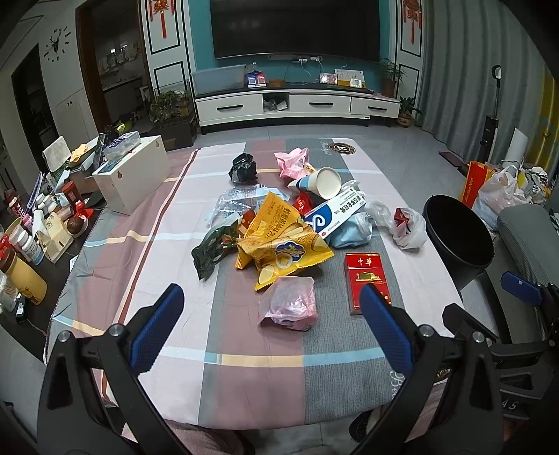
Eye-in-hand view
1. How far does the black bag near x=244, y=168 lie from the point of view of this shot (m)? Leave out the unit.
0.442
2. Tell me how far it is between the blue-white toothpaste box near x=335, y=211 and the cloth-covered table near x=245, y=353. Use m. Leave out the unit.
0.241
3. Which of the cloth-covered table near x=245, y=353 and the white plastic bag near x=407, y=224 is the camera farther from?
white plastic bag
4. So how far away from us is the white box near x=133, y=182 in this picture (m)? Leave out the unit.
0.413
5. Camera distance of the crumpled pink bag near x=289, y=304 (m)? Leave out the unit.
0.213
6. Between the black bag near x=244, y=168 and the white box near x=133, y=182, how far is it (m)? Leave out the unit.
0.261
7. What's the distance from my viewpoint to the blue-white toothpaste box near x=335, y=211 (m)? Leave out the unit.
0.323
